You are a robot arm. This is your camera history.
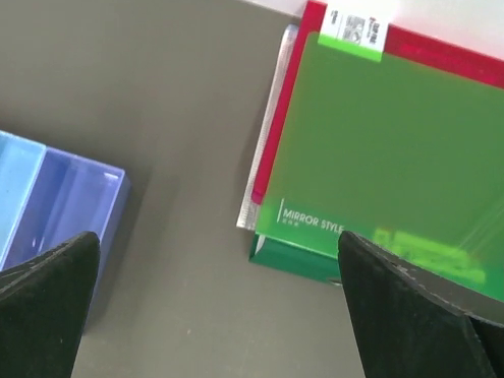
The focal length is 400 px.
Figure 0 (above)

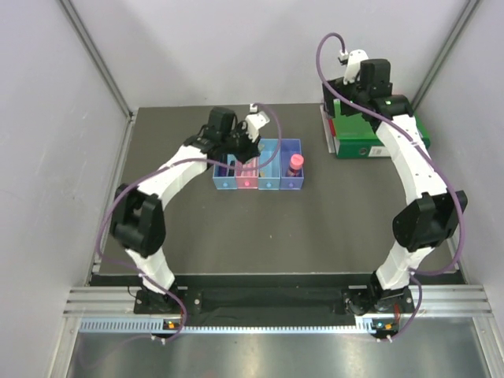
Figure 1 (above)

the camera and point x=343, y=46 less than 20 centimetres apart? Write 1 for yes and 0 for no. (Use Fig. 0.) 0
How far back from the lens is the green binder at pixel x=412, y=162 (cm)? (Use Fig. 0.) Depth: 39.0 centimetres.
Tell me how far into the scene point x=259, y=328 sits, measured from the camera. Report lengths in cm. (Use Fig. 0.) I'd estimate 41.5 centimetres.
